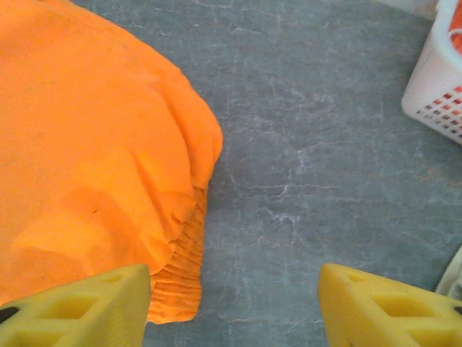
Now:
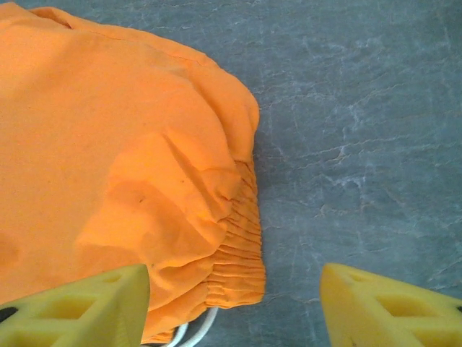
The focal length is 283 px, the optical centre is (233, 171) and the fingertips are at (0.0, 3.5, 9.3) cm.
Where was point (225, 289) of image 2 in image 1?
[163, 306]
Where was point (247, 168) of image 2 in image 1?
[202, 194]
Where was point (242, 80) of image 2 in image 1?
[210, 103]
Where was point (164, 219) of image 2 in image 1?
[116, 233]
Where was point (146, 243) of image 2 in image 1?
[94, 255]
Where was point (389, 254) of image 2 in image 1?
[306, 287]
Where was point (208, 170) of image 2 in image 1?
[167, 192]
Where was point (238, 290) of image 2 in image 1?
[174, 308]
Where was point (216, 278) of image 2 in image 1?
[156, 296]
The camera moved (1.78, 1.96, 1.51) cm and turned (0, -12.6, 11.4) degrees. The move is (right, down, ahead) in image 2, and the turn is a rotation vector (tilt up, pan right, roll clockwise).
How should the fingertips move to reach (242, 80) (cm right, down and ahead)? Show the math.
Same point in image 1: (210, 103)
Lens distortion: small
Without the rotation = (210, 103) rotated by (0, 12.6, -11.4) degrees = (259, 103)
Parallax in y = 103 − 80 = 23 px
Pixels from centre = 103 − 171 = -68 px
Depth = (focal length × move down − pixels from centre × move ahead) ÷ parallax = (283 × 1.96 − (-68) × 1.51) ÷ 23 = (554.68 − (-102.68)) ÷ 23 = 657.36 ÷ 23 = 28.6 cm
Right of the camera = (x − centre x) × depth ÷ focal length = (242 − 233) × 28.6 ÷ 283 = 0.9 cm
Down from the camera = (y − centre y) × depth ÷ focal length = (80 − 171) × 28.6 ÷ 283 = -9.2 cm
Offset = (right, down, depth) − fingertips = (0.9, -9.2, 28.6) − (0.0, 3.5, 9.3) = (0.9, -12.7, 19.3) cm
Would the fingertips close on that exact spot? no
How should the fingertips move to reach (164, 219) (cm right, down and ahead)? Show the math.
Same point in image 1: (116, 233)
Lens distortion: small
Without the rotation = (116, 233) rotated by (0, 12.6, -11.4) degrees = (197, 244)
Parallax in x = 197 − 164 = 33 px
Pixels from centre = 197 − 233 = -36 px
Depth = (focal length × move right − pixels from centre × move ahead) ÷ parallax = (283 × 1.78 − (-36) × 1.51) ÷ 33 = (503.74 − (-54.36)) ÷ 33 = 558.1 ÷ 33 = 16.9 cm
Right of the camera = (x − centre x) × depth ÷ focal length = (164 − 233) × 16.9 ÷ 283 = -4.1 cm
Down from the camera = (y − centre y) × depth ÷ focal length = (219 − 171) × 16.9 ÷ 283 = 2.9 cm
Offset = (right, down, depth) − fingertips = (-4.1, 2.9, 16.9) − (0.0, 3.5, 9.3) = (-4.1, -0.6, 7.6) cm
Would the fingertips close on that exact spot? no
